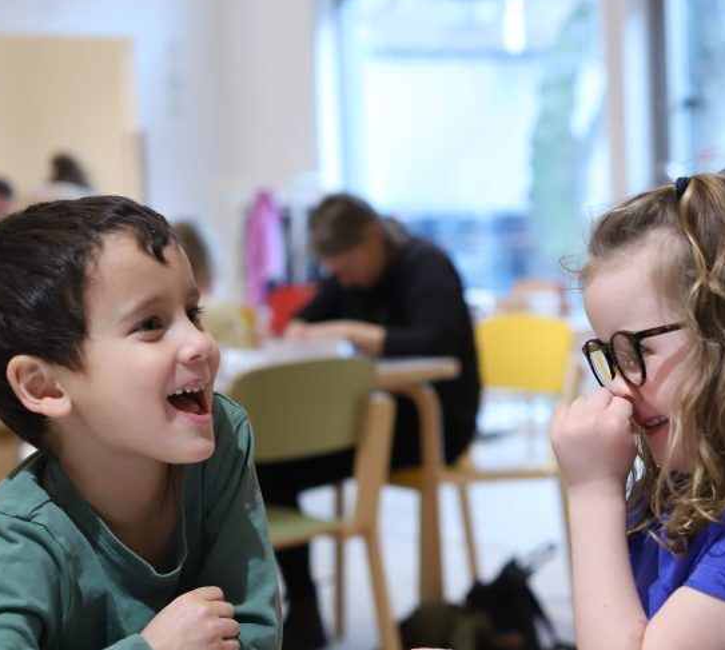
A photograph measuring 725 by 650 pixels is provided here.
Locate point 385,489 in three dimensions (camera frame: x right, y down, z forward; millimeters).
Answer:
(95, 687, 5804)

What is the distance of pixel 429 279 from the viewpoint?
3.89 meters

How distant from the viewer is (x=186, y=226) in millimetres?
4526

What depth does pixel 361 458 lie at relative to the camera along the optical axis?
3.12 metres

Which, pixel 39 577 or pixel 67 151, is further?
pixel 67 151

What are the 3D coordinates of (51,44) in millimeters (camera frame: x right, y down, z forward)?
(-1622, -1462, 7324)

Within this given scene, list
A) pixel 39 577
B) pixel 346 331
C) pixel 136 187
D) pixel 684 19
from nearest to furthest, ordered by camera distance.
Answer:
pixel 39 577
pixel 346 331
pixel 684 19
pixel 136 187

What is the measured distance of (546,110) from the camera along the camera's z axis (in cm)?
718

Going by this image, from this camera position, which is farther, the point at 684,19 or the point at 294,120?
the point at 294,120

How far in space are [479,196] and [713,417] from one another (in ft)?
21.5

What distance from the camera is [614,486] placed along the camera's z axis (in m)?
1.12

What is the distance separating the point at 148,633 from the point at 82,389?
20 cm

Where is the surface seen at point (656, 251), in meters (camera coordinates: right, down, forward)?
(0.24, -0.06, 1.13)

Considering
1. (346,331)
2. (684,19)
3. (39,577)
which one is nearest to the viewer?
(39,577)

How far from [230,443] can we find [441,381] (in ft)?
8.64

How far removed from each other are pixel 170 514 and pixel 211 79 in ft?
23.8

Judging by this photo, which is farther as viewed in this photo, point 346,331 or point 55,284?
point 346,331

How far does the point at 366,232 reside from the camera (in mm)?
3891

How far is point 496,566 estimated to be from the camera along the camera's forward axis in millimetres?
4446

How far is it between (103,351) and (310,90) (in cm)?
693

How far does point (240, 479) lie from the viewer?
119 cm

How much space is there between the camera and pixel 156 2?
26.0ft

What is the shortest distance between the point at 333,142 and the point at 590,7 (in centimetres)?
178
